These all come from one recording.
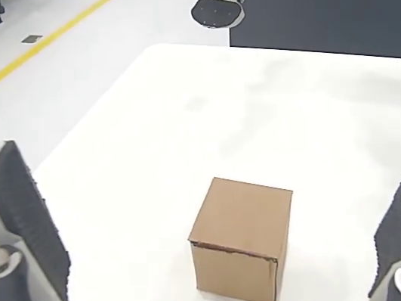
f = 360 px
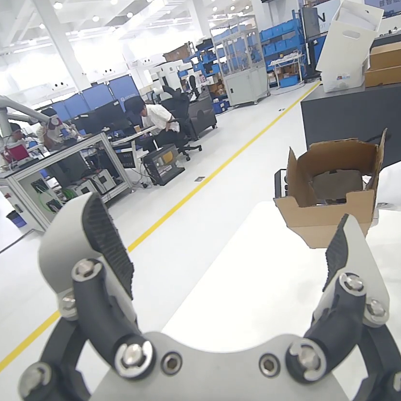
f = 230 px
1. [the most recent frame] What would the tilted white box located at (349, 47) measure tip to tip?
around 40.5 centimeters
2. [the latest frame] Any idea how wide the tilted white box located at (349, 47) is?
around 20.9 centimeters
